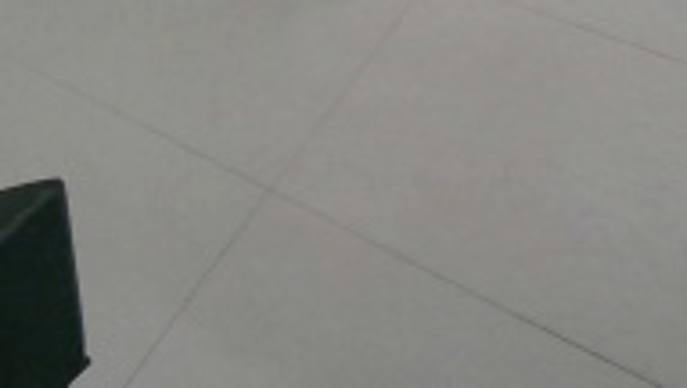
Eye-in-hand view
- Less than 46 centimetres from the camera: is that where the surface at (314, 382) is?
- Yes
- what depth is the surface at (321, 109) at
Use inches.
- ~9.2 inches
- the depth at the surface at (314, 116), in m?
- ~0.233 metres
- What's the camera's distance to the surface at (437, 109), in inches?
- ~9.0 inches
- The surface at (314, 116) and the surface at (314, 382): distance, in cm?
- ~8.0 centimetres
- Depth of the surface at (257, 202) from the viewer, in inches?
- ~8.7 inches
